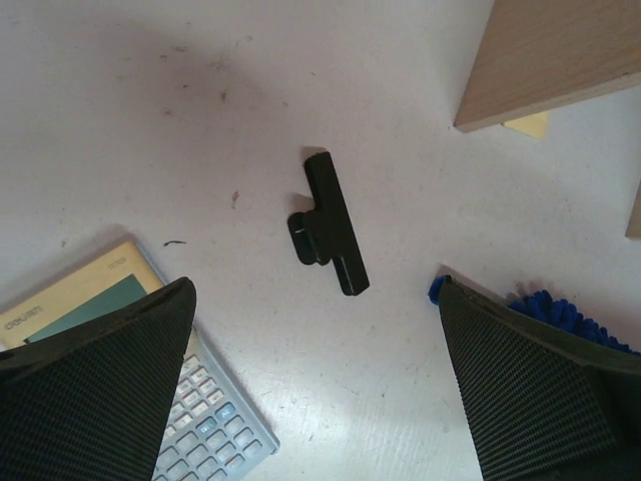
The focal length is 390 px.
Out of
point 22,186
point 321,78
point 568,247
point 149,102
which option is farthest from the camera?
point 568,247

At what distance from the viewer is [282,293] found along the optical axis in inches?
10.39

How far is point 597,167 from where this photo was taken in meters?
0.386

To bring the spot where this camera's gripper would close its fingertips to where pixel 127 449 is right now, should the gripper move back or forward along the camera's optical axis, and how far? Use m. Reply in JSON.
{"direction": "back", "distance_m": 0.052}

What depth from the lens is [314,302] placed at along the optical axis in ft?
0.898

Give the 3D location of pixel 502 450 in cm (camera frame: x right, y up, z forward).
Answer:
(4.6, -5.4, 10.0)

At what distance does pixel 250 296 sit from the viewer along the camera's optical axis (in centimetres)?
25.5

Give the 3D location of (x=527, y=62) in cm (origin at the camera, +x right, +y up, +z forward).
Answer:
(14.0, 12.1, 26.5)

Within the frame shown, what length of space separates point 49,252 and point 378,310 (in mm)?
212

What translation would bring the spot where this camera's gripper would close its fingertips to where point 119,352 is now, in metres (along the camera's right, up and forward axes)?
(-0.046, -0.009, -0.056)

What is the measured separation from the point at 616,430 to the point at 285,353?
0.727ft

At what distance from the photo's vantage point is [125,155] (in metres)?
0.222

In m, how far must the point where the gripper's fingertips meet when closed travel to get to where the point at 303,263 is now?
0.117

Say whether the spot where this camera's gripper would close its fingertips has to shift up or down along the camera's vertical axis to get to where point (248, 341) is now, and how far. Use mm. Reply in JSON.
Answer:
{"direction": "down", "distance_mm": 48}

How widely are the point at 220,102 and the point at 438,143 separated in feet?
0.550

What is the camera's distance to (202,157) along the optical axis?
239 mm

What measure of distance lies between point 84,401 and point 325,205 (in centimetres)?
19.7

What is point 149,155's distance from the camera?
22.7cm

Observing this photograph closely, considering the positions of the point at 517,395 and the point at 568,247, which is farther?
the point at 568,247

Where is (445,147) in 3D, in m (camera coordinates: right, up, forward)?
(0.098, 0.073, 0.311)

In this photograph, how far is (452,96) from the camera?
31.1 centimetres

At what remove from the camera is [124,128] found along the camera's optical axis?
221 mm

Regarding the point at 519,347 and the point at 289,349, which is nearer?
the point at 519,347

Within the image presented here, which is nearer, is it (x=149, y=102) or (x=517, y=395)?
(x=517, y=395)

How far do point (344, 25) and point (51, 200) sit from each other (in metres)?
0.215

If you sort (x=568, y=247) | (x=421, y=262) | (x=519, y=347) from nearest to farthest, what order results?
(x=519, y=347) < (x=421, y=262) < (x=568, y=247)

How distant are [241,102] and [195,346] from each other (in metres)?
0.151
